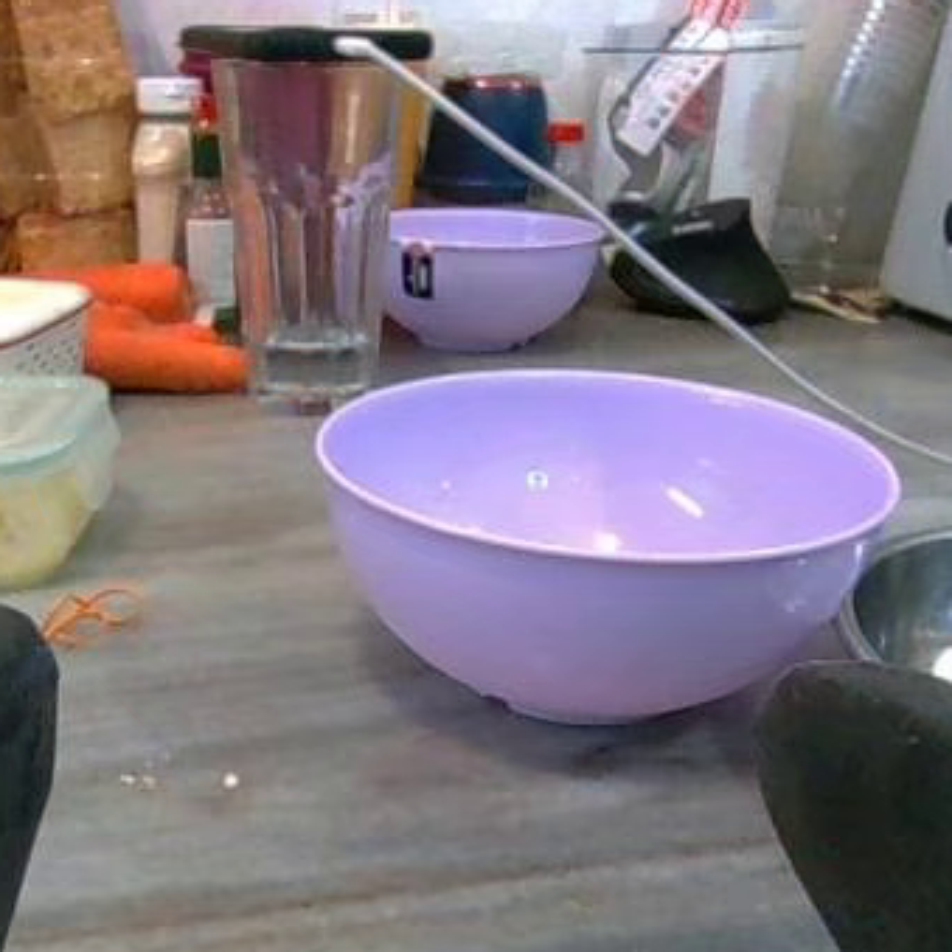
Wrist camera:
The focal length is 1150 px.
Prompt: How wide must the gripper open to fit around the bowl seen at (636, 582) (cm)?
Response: 11.6 centimeters

